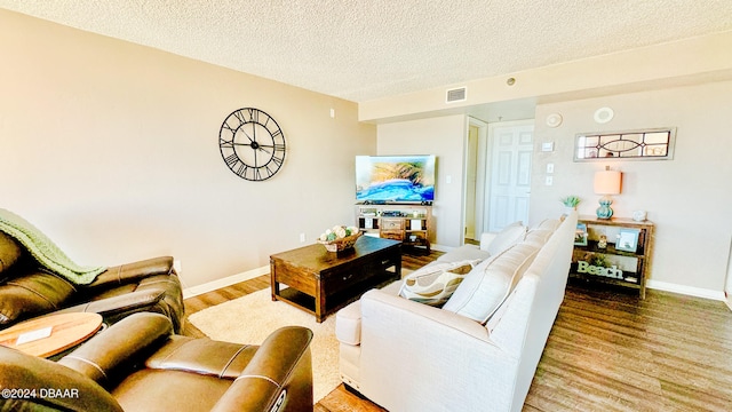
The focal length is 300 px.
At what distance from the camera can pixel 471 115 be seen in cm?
435

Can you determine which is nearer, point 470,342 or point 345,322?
point 470,342

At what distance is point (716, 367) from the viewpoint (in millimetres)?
1904

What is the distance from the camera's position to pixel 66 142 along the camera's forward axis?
91.9 inches

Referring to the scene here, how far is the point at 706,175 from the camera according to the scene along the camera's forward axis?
111 inches

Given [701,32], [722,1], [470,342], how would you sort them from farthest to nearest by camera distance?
[701,32] → [722,1] → [470,342]

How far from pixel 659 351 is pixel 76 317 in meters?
3.55

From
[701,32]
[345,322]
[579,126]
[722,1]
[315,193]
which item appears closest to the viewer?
[345,322]

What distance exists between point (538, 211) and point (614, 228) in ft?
2.49

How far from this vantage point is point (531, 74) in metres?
3.20

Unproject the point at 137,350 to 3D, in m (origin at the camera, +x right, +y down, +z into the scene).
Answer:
(-0.94, 0.60, 1.22)

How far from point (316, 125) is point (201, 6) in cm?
218

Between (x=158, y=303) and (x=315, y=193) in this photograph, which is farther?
(x=315, y=193)

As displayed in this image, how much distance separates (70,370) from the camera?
1.95 ft

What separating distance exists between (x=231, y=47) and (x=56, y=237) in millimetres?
2110

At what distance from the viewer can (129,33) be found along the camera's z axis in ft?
7.97

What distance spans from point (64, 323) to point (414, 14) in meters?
2.72

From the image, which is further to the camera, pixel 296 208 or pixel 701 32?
pixel 296 208

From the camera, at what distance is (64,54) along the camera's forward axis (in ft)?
7.52

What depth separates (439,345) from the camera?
128 centimetres

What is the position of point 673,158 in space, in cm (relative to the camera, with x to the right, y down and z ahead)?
(305, -47, 293)

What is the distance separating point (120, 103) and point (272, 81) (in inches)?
61.7

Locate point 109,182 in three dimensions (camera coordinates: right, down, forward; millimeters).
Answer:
(-2209, -202, 2543)
